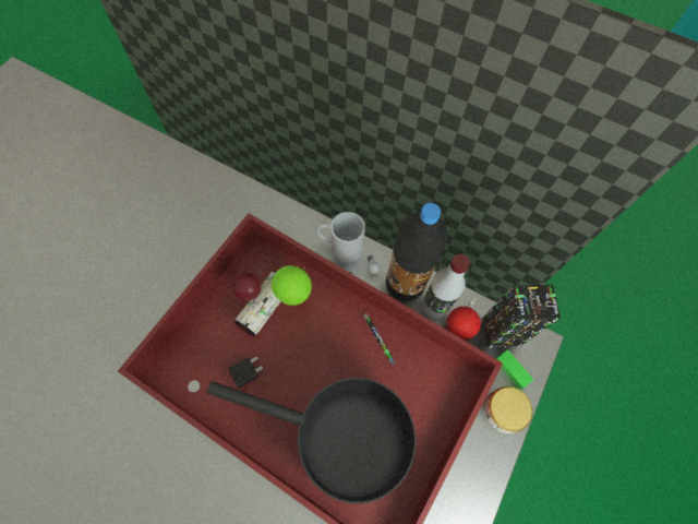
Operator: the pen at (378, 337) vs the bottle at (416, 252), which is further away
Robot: Of the pen at (378, 337) and the bottle at (416, 252), the one sitting further away is the pen.
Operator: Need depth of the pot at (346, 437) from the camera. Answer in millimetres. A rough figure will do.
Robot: The distance between the lens and the pot at (346, 437) is 911 millimeters.
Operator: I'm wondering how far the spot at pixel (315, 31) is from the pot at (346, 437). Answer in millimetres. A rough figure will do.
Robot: Taking depth into account, the pot at (346, 437) and the spot at pixel (315, 31) are 894 millimeters apart.
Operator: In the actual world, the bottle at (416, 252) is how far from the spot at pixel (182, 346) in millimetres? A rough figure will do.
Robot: Taking depth into account, the bottle at (416, 252) and the spot at pixel (182, 346) are 518 millimeters apart.
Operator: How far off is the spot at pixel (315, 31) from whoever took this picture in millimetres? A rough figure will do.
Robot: From the viewpoint of this photo, the spot at pixel (315, 31) is 1109 millimeters away.
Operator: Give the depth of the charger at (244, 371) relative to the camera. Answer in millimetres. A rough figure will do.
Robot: The camera depth at the charger at (244, 371) is 941 millimeters.
